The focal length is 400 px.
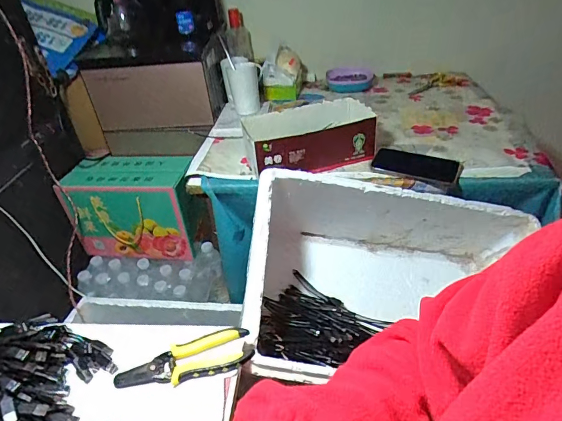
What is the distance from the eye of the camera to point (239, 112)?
1.033 metres

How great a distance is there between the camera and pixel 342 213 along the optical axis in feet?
2.582

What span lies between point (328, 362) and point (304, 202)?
0.956 ft

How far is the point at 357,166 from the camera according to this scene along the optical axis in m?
0.815

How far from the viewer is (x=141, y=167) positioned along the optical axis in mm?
1015

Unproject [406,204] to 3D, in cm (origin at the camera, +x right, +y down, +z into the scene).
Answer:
(23.2, -1.2, 73.8)

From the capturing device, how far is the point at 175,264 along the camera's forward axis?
107.4 centimetres

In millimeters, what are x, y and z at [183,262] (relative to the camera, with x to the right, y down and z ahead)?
(-260, 138, 1071)

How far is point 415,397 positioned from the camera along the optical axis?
0.301 meters

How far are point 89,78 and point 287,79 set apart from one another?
0.489 metres

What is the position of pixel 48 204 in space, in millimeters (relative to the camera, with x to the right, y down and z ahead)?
(-575, -15, 989)

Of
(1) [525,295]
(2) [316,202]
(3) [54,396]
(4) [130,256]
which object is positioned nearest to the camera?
(1) [525,295]

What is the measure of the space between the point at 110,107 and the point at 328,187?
62.1cm

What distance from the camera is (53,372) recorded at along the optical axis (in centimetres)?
50.0

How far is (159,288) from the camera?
1.027 meters

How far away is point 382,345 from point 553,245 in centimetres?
17.8

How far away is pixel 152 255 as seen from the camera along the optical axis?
1.094m

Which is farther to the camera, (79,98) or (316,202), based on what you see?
(79,98)

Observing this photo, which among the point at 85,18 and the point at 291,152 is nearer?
the point at 291,152

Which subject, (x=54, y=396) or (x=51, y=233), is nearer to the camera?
(x=54, y=396)

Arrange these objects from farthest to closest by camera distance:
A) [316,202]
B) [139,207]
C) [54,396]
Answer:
[139,207]
[316,202]
[54,396]

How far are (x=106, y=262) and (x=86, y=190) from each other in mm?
230

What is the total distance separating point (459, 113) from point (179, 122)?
683 mm
